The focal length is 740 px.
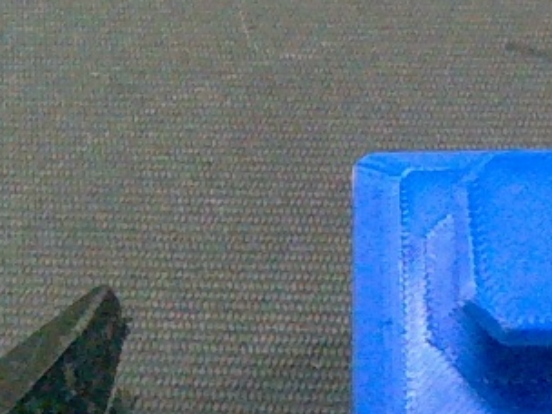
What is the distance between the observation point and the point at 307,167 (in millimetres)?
186

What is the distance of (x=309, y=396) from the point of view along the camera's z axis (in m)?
0.154

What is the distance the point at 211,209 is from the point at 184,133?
0.026 m

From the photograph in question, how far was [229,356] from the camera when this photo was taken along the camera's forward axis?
6.36 inches

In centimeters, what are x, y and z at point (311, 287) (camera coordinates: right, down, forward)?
(0.8, 1.8, 16.8)

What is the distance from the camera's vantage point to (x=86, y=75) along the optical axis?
0.213 meters

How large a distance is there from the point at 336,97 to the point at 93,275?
0.249 ft

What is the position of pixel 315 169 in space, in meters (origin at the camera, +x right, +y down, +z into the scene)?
(0.010, -0.009, 0.185)

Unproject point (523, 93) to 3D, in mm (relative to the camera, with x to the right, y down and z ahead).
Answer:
(67, -31, 191)

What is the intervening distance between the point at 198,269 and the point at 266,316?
0.020 m

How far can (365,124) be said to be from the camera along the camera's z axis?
19.1cm

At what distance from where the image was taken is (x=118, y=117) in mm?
203

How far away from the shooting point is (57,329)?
0.095 m

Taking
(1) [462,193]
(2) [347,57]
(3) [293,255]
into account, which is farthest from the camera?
(2) [347,57]

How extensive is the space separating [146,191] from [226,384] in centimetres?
5.5

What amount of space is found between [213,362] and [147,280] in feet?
0.086

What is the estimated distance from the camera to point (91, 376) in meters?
0.095

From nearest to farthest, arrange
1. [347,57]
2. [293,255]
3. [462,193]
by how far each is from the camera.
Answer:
[462,193] < [293,255] < [347,57]

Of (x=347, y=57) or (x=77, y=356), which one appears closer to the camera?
(x=77, y=356)

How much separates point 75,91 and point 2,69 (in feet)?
0.080

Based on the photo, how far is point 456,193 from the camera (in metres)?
0.073

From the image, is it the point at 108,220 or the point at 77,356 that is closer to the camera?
the point at 77,356
